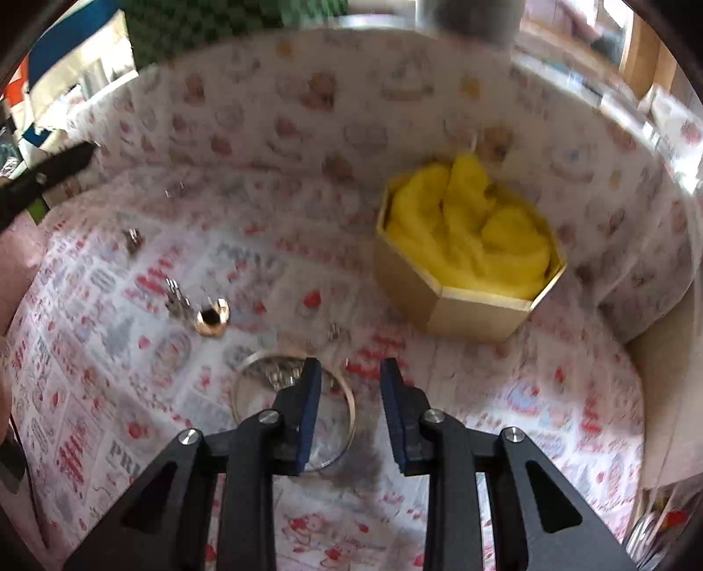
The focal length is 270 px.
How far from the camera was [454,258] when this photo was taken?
158mm

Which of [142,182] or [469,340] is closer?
[469,340]

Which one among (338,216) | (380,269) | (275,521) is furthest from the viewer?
(338,216)

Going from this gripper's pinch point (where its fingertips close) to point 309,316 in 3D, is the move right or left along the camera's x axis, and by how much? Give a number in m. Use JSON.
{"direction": "left", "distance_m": 0.024}

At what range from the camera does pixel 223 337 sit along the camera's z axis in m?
0.143

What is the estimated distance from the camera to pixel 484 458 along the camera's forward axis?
62 mm

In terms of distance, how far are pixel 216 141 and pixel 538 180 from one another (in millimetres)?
293

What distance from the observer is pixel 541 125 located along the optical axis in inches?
4.53

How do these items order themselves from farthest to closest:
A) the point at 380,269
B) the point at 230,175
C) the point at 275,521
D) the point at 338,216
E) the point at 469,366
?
the point at 230,175
the point at 338,216
the point at 380,269
the point at 469,366
the point at 275,521

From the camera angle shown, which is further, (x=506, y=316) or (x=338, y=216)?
(x=338, y=216)

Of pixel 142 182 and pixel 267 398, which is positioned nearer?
pixel 267 398

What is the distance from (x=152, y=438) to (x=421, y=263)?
184mm

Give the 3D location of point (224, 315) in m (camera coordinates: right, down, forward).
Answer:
(-0.075, 0.012, 0.150)

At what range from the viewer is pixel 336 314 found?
6.07 inches

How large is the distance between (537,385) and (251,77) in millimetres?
301

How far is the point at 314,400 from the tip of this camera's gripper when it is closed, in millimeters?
38

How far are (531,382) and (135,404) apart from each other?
23.9 cm

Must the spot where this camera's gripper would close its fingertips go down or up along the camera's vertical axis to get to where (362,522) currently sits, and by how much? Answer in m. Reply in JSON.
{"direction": "down", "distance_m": 0.069}

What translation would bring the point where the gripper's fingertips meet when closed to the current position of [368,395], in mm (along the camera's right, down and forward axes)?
(8, 14, 1)

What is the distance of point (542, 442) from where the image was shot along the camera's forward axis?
11.1 centimetres

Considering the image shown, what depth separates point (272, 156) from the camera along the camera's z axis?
0.222 m

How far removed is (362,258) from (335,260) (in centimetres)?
1.8

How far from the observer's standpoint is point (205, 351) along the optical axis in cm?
13.8

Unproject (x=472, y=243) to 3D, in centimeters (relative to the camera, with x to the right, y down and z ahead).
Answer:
(8.3, -3.5, 16.5)

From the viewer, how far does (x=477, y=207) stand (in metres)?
0.168

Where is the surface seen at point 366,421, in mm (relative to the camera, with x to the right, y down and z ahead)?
(8, 61, 122)
